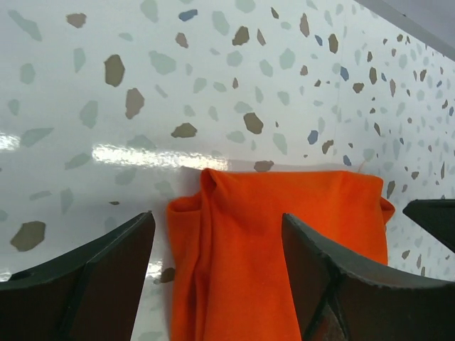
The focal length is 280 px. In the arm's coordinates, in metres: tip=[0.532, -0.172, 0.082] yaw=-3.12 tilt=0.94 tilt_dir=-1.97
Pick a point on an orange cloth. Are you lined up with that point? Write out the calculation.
Orange cloth: pixel (231, 296)
Going straight down, the gripper lands at: (183, 207)
Gap right in the image ≈ 0.029 m
Gap up in the image ≈ -0.062 m
Image right, in the arm's axes = (cos(yaw), sin(yaw)) = (cos(-3.12), sin(-3.12)) = (-1.000, -0.022)
Image up, in the arm's axes = (-sin(yaw), cos(yaw)) = (0.022, -1.000)
Move = gap right × image right + gap up × image up = 0.029 × (-1.000, -0.022) + (-0.062) × (0.022, -1.000) = (-0.030, 0.061) m
New position = tip + move = (0.532, -0.172) + (-0.030, 0.061) = (0.502, -0.111) m
Distance to move = √((-0.030)² + 0.061²) = 0.068 m
Lined up (within 0.02 m)? 0.068 ≥ 0.02, so no
